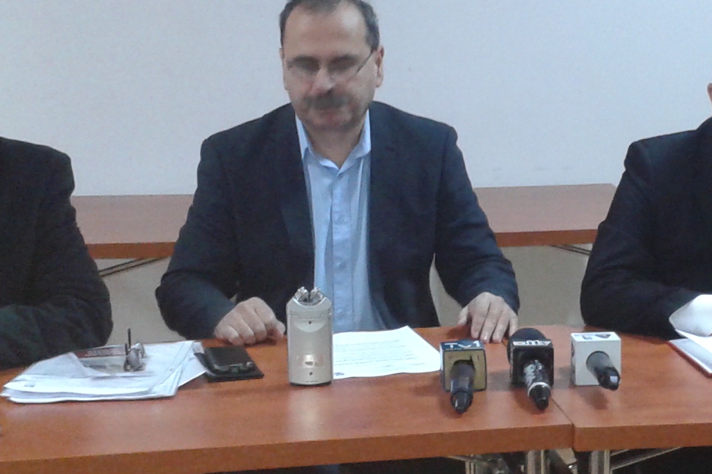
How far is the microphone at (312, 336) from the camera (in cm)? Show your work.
Edges: (309, 288), (309, 385)
Physical size across the line of sight ≈ 14.8 cm
Size in pixels = 385 − 288 = 97 px
Focal length ≈ 1480 px
Depth = focal length × physical size ÷ size in pixels = 1480 × 14.8 ÷ 97 = 225.8 cm
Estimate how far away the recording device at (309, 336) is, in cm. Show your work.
Edges: (307, 287), (309, 385)
Physical size across the line of sight ≈ 14.9 cm
Size in pixels = √((309 − 307)² + (385 − 287)²) = 98 px
Depth = focal length × physical size ÷ size in pixels = 1480 × 14.9 ÷ 98 = 225.0 cm
